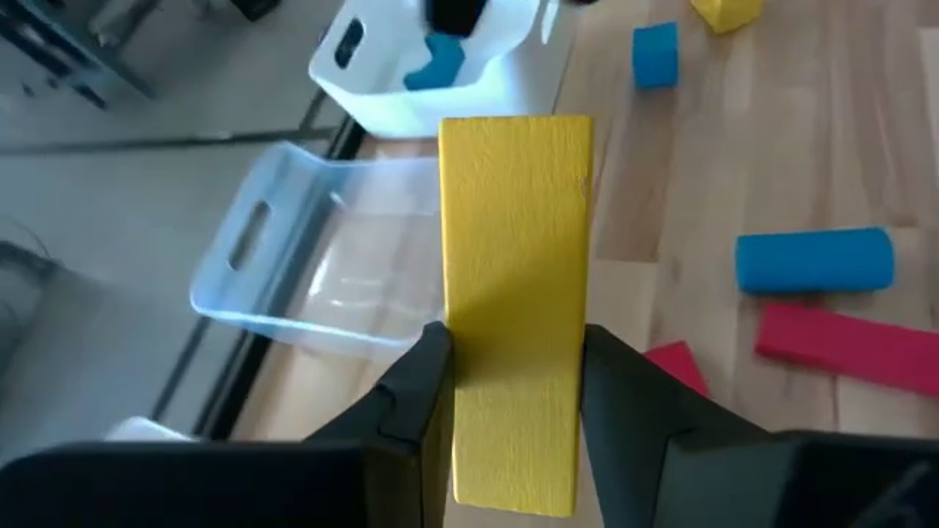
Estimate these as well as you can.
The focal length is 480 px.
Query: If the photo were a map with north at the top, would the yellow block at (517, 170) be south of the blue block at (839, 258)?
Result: no
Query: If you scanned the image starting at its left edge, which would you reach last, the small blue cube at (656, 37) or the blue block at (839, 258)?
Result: the blue block
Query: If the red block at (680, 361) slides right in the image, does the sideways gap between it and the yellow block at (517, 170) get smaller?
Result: no
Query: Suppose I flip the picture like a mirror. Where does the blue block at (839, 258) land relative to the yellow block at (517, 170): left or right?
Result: left
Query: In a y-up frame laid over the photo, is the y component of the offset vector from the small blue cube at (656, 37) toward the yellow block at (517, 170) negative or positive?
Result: negative
